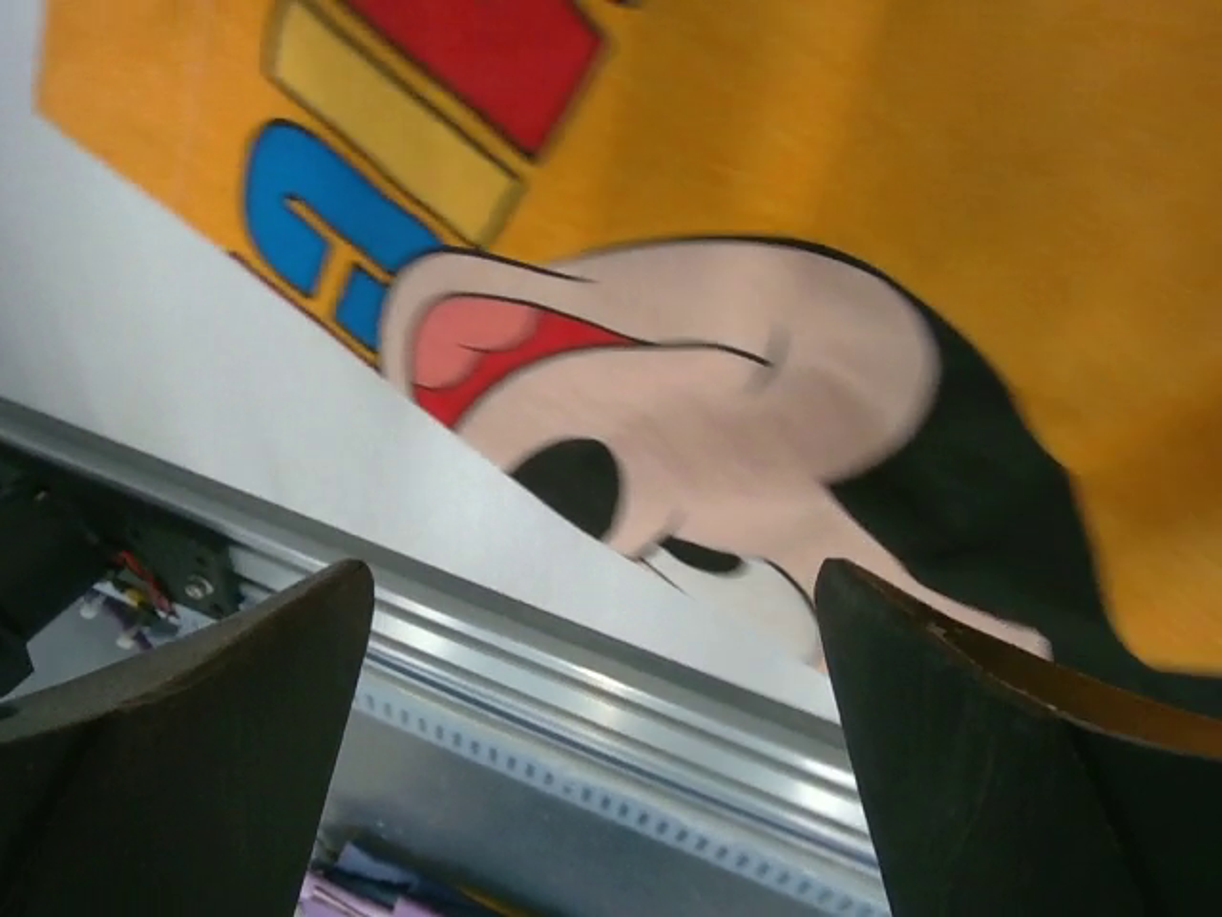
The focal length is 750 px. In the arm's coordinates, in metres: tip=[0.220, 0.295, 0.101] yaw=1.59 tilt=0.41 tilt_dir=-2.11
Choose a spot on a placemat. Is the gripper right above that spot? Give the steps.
Placemat: pixel (917, 170)
Spot straight below the gripper: (695, 368)
Error right in the picture ≈ 0.045 m
Error up in the picture ≈ 0.060 m
Picture right, in the arm's axes = (cos(yaw), sin(yaw)) = (cos(1.59), sin(1.59)) = (-0.019, 1.000)
Picture up, in the arm's axes = (-sin(yaw), cos(yaw)) = (-1.000, -0.019)
Move = error right × picture right + error up × picture up = 0.045 × (-0.019, 1.000) + 0.060 × (-1.000, -0.019) = (-0.061, 0.044) m
New position = tip + move = (0.220, 0.295) + (-0.061, 0.044) = (0.159, 0.339) m
Distance to move = √((-0.061)² + 0.044²) = 0.075 m
Lined up (within 0.02 m)? 0.075 ≥ 0.02, so no
